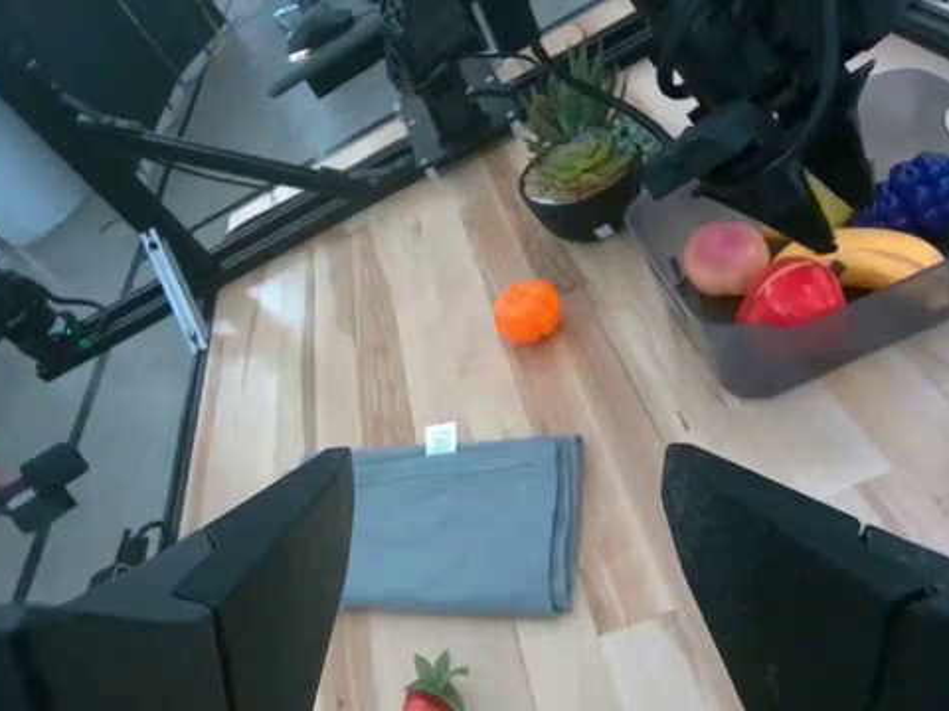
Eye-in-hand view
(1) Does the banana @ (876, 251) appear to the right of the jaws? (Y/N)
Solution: Y
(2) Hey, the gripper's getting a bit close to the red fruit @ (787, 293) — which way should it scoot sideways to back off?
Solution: left
